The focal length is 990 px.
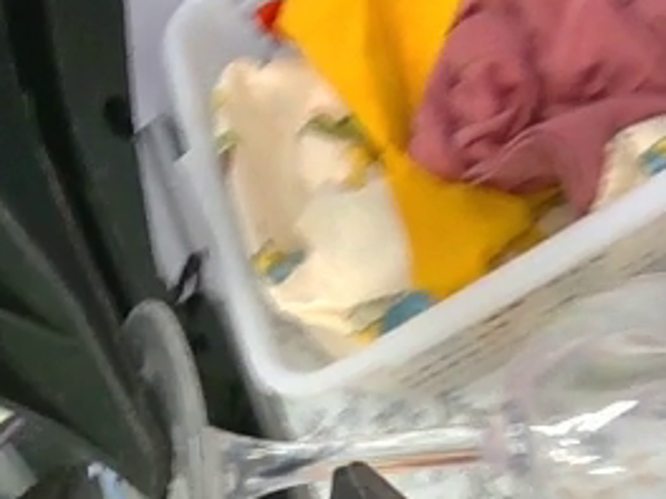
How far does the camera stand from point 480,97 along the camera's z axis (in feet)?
1.552

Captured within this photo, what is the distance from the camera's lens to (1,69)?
0.666 ft

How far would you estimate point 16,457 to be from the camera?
2.306 feet

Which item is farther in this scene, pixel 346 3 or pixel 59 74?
pixel 346 3

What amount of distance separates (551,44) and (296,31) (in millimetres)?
177

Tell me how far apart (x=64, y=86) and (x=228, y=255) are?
0.310 metres

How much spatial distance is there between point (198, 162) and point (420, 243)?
0.188 metres

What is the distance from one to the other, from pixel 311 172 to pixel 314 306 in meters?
0.107

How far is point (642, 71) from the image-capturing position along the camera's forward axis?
0.448 meters

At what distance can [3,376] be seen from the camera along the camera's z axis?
22.4cm

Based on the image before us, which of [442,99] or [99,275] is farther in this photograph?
[442,99]

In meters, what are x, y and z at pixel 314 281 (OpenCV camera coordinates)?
(-0.010, 0.016, 0.487)

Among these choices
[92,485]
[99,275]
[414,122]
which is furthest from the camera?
[92,485]

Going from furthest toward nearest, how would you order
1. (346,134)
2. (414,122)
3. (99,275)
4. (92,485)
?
(92,485) > (346,134) > (414,122) > (99,275)

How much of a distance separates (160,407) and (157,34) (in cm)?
60.7

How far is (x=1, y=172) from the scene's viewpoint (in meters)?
0.199

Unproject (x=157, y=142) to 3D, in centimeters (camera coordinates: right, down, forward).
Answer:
(-14.2, -8.5, 79.5)

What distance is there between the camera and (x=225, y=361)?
597 millimetres

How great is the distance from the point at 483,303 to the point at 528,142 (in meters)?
0.069

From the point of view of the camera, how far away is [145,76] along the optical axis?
78.4 cm

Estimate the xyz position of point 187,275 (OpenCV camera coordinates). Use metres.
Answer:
(-0.100, 0.018, 0.671)

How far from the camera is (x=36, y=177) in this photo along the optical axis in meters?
0.202

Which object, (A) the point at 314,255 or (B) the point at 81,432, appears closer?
(B) the point at 81,432
